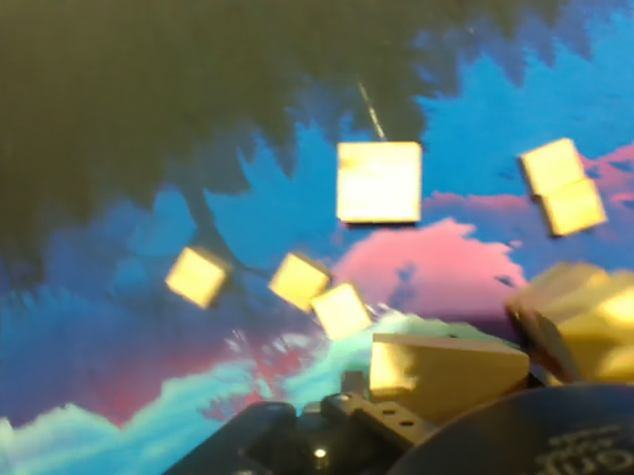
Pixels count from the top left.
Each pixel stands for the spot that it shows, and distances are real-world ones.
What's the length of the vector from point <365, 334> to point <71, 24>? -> around 12.2 inches
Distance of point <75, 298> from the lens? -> around 18.0 inches
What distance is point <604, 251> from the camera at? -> around 16.1 inches
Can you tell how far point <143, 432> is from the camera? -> around 18.1 inches
